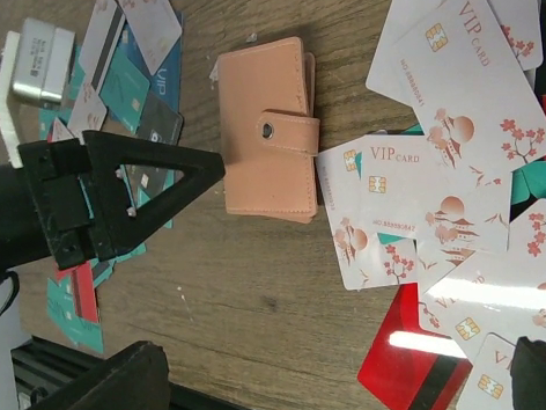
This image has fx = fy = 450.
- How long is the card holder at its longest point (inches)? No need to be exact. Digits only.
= 4
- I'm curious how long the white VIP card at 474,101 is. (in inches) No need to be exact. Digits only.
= 3
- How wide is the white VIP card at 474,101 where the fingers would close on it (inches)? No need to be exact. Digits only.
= 2
